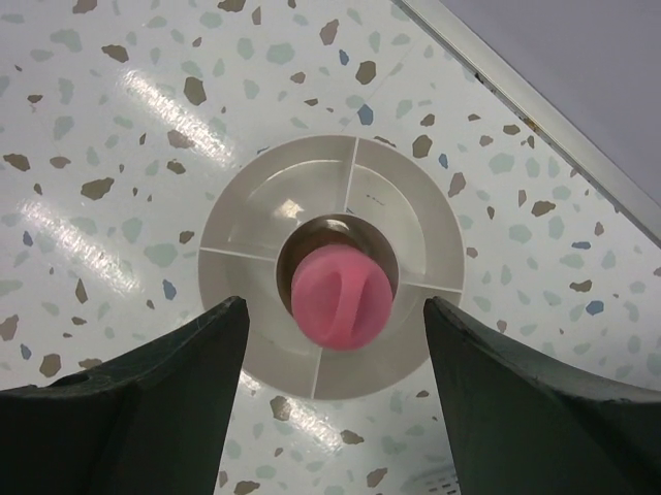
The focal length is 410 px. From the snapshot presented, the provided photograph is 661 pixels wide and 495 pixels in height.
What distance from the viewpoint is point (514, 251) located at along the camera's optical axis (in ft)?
1.076

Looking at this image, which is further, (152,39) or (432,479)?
(432,479)

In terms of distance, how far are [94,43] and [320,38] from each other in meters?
0.166

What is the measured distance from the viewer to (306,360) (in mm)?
252

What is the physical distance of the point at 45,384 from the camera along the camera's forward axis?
30.5cm

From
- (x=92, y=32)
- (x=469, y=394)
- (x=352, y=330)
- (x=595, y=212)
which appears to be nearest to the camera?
(x=469, y=394)

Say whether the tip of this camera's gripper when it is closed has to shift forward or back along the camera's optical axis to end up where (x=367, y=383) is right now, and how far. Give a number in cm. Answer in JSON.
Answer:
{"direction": "forward", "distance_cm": 8.3}

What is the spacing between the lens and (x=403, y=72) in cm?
31.2

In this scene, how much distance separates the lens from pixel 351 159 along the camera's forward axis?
229mm

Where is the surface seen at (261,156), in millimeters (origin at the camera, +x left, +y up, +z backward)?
(41, 52, -217)

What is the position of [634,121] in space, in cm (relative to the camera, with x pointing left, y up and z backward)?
(-22.5, 10.1, -30.6)

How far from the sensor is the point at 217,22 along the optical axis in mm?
299

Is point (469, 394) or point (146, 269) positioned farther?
point (146, 269)

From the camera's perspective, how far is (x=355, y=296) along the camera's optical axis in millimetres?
156

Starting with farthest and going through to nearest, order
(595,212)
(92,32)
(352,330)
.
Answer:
(595,212) → (92,32) → (352,330)

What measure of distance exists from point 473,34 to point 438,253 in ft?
0.656

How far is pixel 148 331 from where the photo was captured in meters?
0.309

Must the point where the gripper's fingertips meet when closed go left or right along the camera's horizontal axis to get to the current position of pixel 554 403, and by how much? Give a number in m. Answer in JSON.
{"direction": "right", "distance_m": 0.033}

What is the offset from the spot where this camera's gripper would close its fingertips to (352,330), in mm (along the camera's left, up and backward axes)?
(-7, -12, -9)

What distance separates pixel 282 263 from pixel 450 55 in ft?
0.766

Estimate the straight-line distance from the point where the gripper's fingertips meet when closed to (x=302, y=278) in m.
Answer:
0.022

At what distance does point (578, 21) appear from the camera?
266mm

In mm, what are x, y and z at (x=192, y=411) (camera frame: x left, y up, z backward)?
(33, -36, -92)

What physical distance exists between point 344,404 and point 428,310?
0.686 feet

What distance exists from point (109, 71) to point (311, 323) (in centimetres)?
26.3

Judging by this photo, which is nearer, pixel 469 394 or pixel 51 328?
pixel 469 394

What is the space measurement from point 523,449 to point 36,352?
35.2 cm
